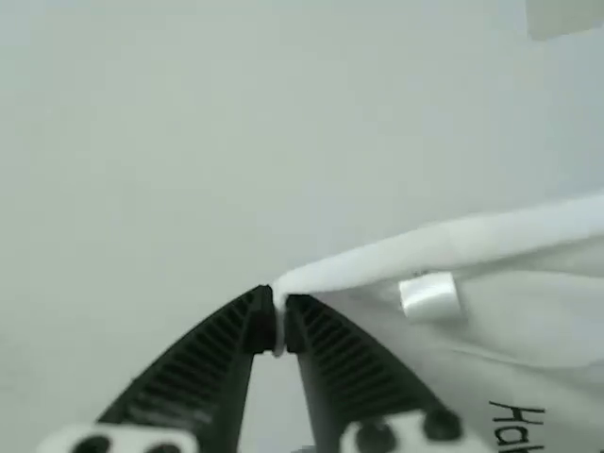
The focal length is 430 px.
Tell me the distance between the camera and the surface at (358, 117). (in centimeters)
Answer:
The camera is 32.5cm from the surface at (358, 117).
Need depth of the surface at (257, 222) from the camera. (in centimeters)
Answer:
It's about 35.6cm away.
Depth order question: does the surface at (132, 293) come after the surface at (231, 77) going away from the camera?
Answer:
Yes.
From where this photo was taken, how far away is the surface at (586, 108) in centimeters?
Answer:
Its depth is about 31.4cm.
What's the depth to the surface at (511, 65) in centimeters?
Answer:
The surface at (511, 65) sits about 30.6cm away.
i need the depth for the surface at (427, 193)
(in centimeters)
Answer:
The surface at (427, 193) sits about 34.2cm away.
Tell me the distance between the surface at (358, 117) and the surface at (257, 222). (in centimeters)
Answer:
Looks like 11.7cm.
